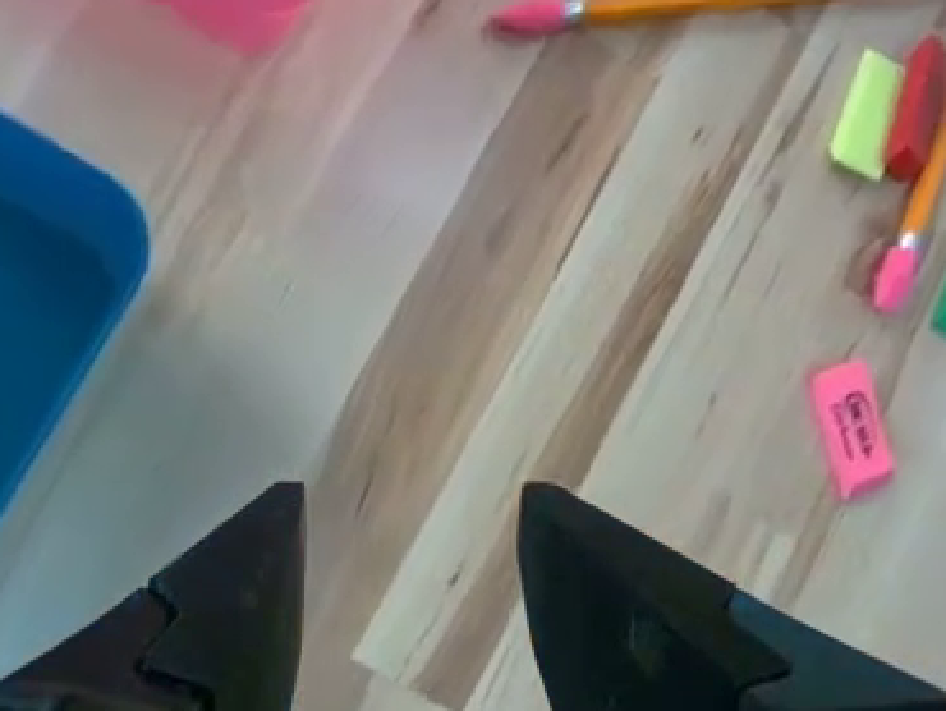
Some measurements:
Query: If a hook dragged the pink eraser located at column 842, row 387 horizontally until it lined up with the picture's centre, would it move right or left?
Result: left
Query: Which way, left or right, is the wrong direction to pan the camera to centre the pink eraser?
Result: left
